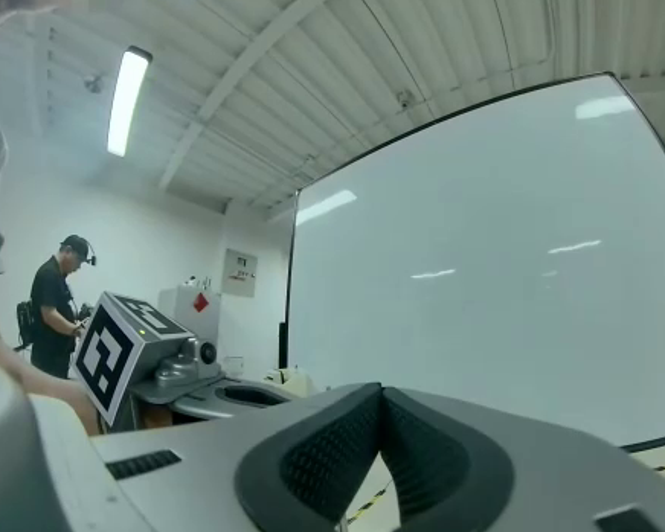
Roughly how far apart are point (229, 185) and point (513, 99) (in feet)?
10.254

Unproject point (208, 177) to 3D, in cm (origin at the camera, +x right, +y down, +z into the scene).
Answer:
(-157.5, -108.4, 271.7)

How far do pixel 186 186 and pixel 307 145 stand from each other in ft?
5.872

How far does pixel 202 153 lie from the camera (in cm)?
230.9

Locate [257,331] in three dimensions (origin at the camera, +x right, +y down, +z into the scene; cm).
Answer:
(-104.0, 87.6, 308.6)

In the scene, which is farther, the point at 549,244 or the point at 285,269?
the point at 285,269

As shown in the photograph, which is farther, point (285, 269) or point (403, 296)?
point (285, 269)

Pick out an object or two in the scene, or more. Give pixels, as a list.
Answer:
- person [55,317]

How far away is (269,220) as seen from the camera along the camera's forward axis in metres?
3.427

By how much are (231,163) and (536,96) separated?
2817 millimetres

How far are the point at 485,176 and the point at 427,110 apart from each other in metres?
1.715

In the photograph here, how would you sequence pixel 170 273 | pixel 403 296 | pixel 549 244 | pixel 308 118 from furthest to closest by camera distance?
1. pixel 170 273
2. pixel 308 118
3. pixel 403 296
4. pixel 549 244

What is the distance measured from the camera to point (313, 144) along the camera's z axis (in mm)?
2210

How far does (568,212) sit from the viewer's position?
304mm

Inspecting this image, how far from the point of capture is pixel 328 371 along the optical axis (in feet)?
2.132

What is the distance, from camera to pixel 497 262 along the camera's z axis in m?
0.394

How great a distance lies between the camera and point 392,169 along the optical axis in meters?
0.652

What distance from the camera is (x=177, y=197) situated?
2.757 metres
